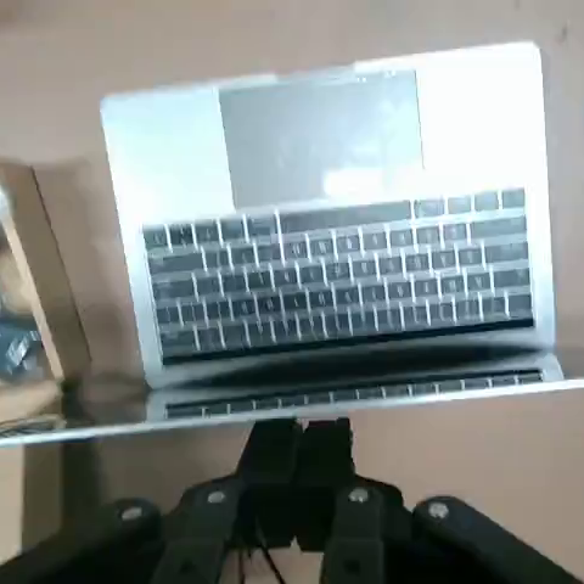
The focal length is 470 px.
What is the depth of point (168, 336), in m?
0.350
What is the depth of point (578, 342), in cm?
34.8
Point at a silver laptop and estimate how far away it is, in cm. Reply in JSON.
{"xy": [335, 215], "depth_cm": 33.4}
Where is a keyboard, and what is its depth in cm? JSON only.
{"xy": [284, 279], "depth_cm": 34.1}
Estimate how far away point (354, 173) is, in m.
0.330
